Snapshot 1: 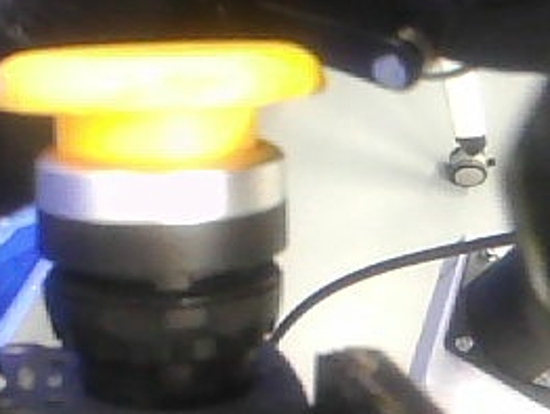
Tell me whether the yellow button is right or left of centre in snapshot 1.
Left
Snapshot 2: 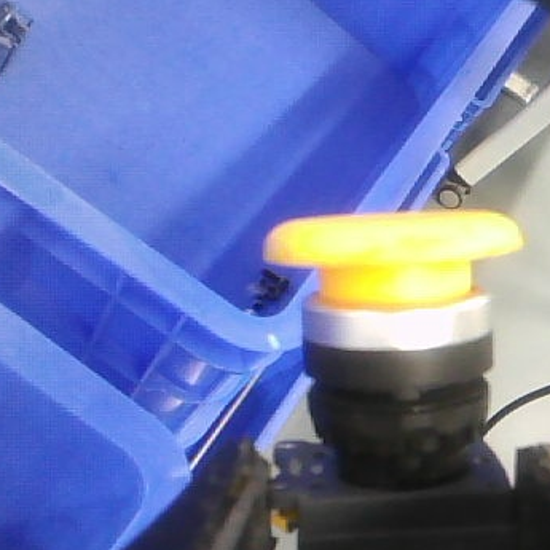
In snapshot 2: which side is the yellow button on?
Right
